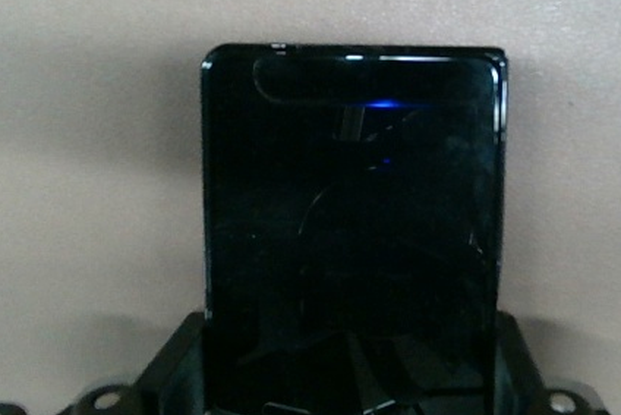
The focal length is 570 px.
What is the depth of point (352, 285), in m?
0.14
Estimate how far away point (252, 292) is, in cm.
13.7
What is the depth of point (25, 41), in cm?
14.4
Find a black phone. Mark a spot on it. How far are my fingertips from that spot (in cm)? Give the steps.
Where the fingertips would meet: pixel (356, 336), depth ≈ 16.4 cm
Black phone: pixel (355, 157), depth ≈ 13.1 cm
Forward = object depth - fingertip depth = 13.1 - 16.4 = -3.3 cm
Right of the fingertips ≈ 0.2 cm
Down from the fingertips ≈ -5.3 cm
Total distance = √(forward² + right² + down²) = √((-3.3)² + 0.2² + (-5.3)²) = 6.2 cm
